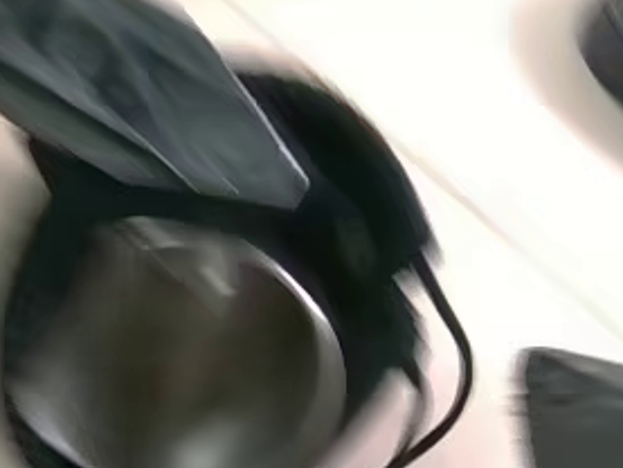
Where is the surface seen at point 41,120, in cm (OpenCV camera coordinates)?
(-4.2, -1.8, 13.6)

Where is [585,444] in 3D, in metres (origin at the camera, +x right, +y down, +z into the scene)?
(0.026, 0.020, 0.090)

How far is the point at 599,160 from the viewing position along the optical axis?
0.332 metres

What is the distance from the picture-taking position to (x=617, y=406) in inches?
3.36

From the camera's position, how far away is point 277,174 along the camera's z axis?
14.1 cm

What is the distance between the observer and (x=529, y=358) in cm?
10.8

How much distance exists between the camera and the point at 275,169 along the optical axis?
0.462ft

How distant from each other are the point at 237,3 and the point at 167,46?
0.783 feet

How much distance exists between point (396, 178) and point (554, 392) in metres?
0.077

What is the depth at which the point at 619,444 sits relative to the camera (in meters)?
0.083

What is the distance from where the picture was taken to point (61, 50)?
131 millimetres

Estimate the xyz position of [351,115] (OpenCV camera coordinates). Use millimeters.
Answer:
(7, -21, 169)

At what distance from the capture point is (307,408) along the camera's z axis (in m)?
0.160

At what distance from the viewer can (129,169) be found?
0.452ft
